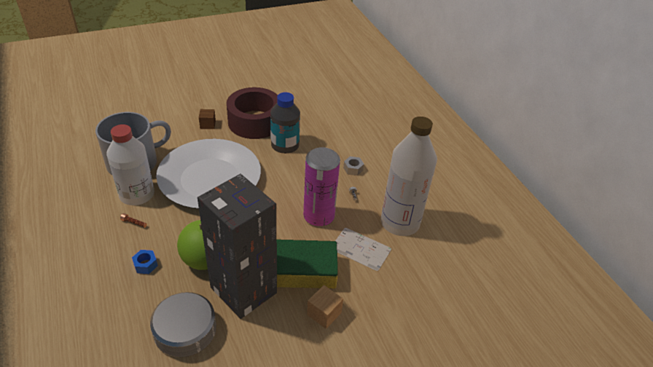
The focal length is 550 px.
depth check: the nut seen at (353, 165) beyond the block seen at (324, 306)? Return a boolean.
true
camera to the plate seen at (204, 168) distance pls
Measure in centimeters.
approx. 100.0 cm
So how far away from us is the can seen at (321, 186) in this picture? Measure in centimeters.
approx. 85.0 cm
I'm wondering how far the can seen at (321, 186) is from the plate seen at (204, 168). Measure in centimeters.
approx. 26.2 cm
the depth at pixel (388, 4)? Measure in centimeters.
approx. 138.9 cm
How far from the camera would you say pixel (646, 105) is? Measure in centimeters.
approx. 77.3 cm
